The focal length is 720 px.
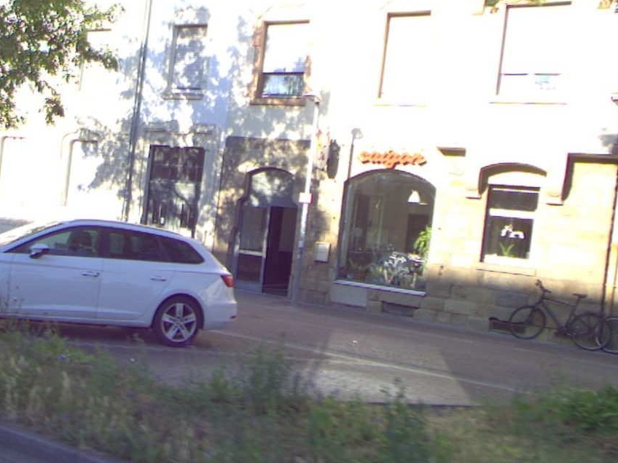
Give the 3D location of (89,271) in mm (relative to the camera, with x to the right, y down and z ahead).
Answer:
(-2589, 451, 8222)

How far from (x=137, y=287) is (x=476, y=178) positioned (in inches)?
368

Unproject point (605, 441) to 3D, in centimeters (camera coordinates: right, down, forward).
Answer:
(242, 170, 663)

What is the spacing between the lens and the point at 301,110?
18112 millimetres

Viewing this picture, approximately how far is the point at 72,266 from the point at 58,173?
1339 centimetres

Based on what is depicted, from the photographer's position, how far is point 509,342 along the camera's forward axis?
1501 centimetres

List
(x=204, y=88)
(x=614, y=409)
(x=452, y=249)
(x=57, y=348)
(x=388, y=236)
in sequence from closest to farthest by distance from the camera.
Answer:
1. (x=57, y=348)
2. (x=614, y=409)
3. (x=452, y=249)
4. (x=204, y=88)
5. (x=388, y=236)

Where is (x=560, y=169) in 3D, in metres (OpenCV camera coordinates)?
(4.79, -1.17, 15.40)

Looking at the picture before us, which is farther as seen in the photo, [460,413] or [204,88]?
[204,88]

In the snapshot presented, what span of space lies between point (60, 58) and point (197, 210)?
746cm

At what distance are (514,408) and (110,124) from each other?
15113 mm

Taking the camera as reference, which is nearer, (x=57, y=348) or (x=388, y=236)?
(x=57, y=348)

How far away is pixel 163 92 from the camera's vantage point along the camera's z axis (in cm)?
1954

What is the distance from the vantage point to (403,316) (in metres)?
16.8

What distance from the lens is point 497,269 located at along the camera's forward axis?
16154 mm

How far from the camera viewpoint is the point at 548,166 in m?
15.5

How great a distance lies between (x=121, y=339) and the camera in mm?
8832

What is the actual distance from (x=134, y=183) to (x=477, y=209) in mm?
9000

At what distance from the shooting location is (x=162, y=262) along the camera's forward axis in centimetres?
890

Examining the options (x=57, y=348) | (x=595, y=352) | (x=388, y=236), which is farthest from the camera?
(x=388, y=236)

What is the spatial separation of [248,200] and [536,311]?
7.17 metres

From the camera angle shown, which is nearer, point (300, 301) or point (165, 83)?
point (300, 301)

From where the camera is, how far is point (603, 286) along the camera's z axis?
15585mm
